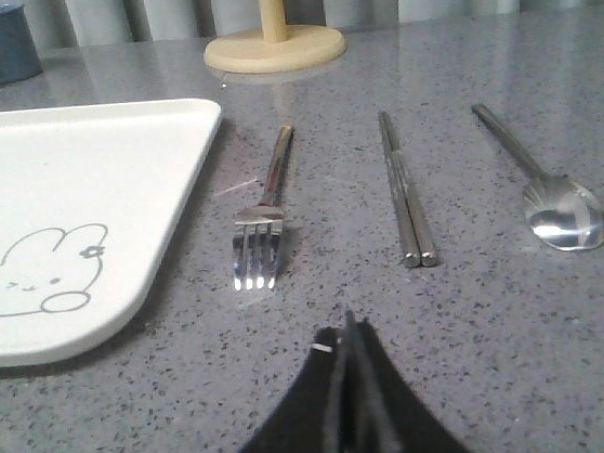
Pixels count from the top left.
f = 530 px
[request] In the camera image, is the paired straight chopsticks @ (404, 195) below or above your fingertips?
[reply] above
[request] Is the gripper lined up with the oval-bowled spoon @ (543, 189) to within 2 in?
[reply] no
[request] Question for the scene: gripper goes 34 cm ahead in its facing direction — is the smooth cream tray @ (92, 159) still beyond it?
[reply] no
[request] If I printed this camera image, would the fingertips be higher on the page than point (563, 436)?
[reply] yes
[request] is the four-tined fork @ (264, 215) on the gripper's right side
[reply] no
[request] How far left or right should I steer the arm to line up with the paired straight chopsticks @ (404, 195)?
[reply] right: 1.3 in
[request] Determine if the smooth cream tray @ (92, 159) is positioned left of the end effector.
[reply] yes
